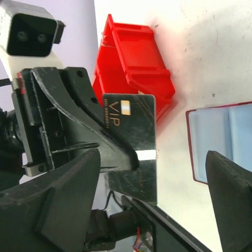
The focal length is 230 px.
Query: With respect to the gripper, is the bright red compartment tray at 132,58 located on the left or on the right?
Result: left
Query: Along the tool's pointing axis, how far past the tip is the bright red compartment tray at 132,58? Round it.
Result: 0.22 metres
